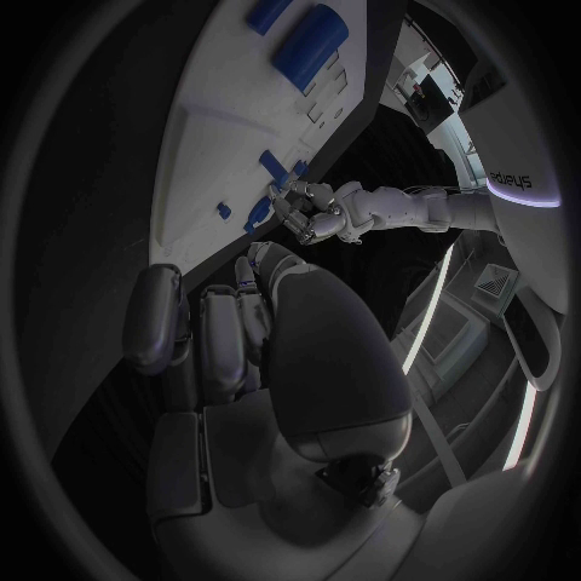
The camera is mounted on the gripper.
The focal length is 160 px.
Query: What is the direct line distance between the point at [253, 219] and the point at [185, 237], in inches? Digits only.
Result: 7
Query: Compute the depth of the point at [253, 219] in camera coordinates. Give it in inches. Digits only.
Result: 13
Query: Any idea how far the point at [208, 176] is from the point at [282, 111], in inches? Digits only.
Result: 4
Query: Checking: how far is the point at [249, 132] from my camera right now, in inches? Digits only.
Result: 5
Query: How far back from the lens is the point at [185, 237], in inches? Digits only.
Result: 7
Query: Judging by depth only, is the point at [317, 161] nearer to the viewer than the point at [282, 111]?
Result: No.
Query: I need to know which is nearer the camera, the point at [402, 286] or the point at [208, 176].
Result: point at [208, 176]
